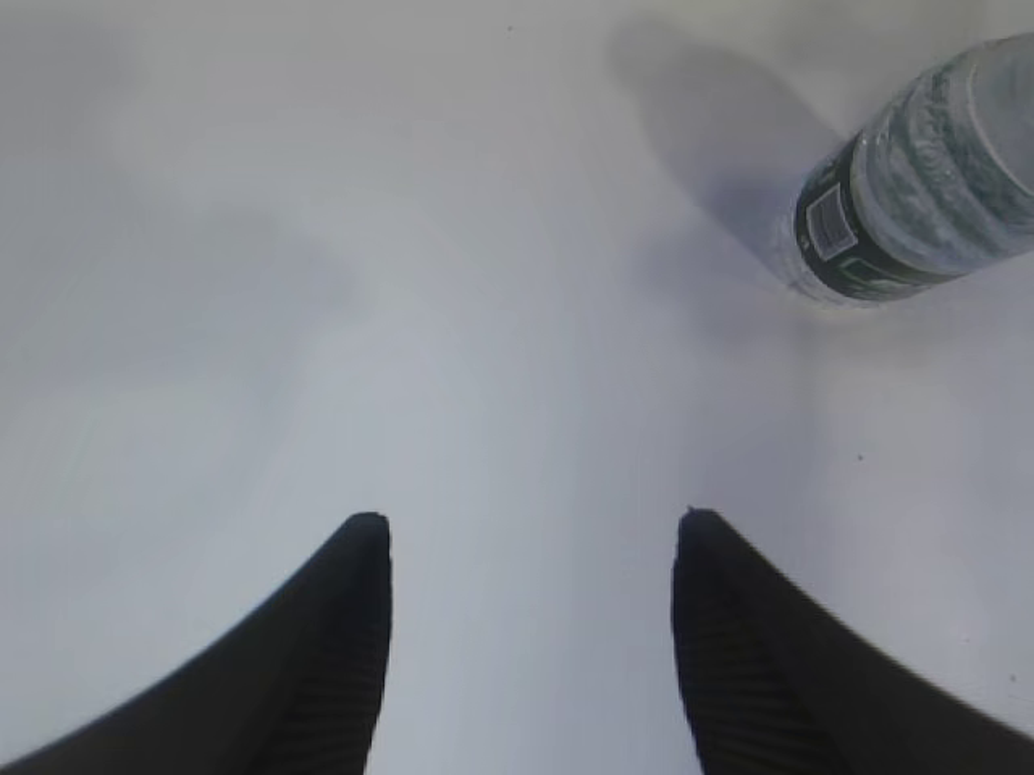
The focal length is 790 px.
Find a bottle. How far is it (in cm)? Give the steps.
Location: (924, 202)
Endpoints: (889, 106), (955, 278)
Size in pixels = √((955 - 889)² + (278 - 106)²) = 184 px
Real size ≈ 5.6 cm
Depth = focal length × real size / size in pixels = 790 × 5.6 / 184 = 24.0 cm
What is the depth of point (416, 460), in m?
0.320
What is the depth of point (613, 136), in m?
0.332
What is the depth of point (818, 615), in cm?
8.8
